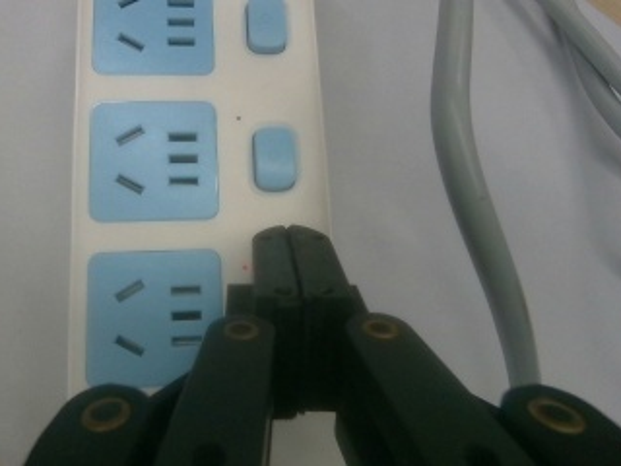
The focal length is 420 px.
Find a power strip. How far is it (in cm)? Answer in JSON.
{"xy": [200, 160], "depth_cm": 11.6}
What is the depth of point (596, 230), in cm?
16.3
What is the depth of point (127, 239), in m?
0.110
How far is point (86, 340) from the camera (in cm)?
10.5
